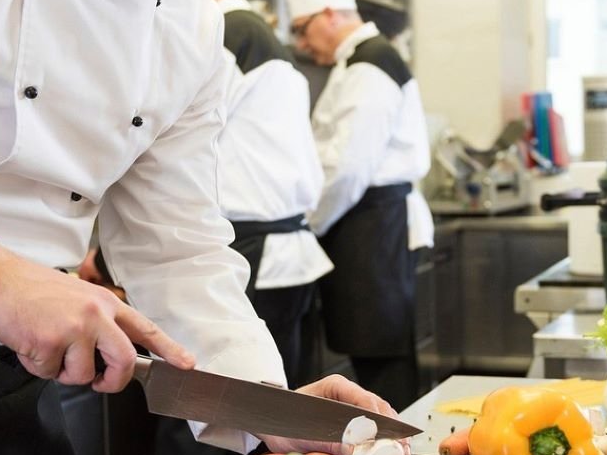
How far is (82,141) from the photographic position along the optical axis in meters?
1.48

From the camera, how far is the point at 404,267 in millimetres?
4549

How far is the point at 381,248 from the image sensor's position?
14.7ft

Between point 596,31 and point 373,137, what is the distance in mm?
3395

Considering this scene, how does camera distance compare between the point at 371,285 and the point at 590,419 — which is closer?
the point at 590,419

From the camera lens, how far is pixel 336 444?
4.46 feet

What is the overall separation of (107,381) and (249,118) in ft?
7.90

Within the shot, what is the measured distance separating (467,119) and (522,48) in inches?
29.0

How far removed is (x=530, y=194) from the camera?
21.5 ft

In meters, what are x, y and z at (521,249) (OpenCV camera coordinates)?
(1.05, 0.10, 5.93)

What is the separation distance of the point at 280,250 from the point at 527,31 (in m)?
4.24

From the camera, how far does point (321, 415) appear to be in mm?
1311

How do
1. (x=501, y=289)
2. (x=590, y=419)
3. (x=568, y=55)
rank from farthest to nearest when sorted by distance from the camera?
1. (x=568, y=55)
2. (x=501, y=289)
3. (x=590, y=419)

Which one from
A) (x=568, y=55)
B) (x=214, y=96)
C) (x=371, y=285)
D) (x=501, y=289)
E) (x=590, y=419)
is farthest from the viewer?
(x=568, y=55)

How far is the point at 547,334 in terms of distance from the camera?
2.22 metres

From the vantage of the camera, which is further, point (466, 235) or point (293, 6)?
point (466, 235)

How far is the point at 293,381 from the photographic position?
151 inches

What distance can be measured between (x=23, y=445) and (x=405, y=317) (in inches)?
124

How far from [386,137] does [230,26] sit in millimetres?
1123

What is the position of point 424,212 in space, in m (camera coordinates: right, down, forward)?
(0.48, -0.06, 4.84)

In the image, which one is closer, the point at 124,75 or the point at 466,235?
the point at 124,75

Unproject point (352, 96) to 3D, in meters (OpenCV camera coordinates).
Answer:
(0.18, -0.48, 4.35)

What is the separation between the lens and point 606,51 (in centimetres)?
722
